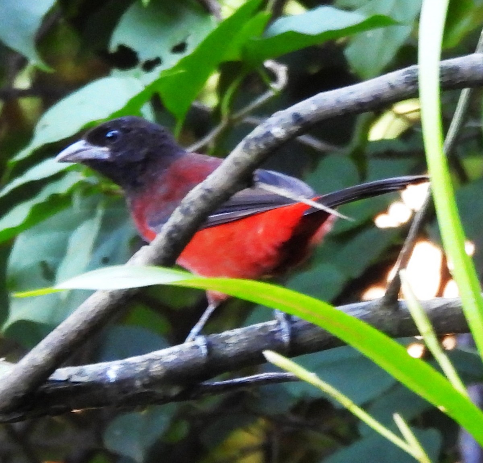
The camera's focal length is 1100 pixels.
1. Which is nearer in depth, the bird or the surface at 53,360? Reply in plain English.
Of the two, the bird and the surface at 53,360, the one nearest the camera is the surface at 53,360.
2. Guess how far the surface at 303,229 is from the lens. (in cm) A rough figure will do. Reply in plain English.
The distance between the camera and the surface at 303,229 comes out to 51 cm.
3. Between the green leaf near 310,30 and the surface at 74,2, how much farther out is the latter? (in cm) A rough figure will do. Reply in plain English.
The depth of the surface at 74,2 exceeds that of the green leaf near 310,30 by 14 cm.
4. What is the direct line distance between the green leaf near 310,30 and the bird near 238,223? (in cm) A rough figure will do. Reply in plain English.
The bird near 238,223 lies at a distance from the green leaf near 310,30 of about 10 cm.
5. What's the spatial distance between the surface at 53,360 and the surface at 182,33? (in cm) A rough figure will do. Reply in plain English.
In the real scene, the surface at 53,360 and the surface at 182,33 are separated by 23 cm, point to point.
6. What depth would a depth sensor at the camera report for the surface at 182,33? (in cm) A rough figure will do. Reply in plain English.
The camera is separated from the surface at 182,33 by 56 cm.
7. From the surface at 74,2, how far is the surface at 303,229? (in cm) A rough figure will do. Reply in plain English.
Measured in 3D, the distance from the surface at 74,2 to the surface at 303,229 is 22 cm.
